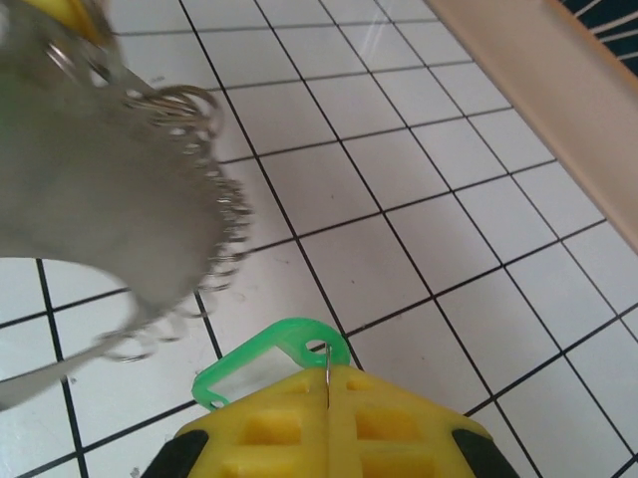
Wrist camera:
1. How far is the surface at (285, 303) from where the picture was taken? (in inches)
13.1 in.
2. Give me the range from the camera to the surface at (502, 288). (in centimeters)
40.1 cm.
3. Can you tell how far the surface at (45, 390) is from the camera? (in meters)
0.258 m.
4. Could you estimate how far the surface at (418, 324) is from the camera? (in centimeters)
35.6 cm.
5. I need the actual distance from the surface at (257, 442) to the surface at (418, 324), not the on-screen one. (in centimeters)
30.3 cm.
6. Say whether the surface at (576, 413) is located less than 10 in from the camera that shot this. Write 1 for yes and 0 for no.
0
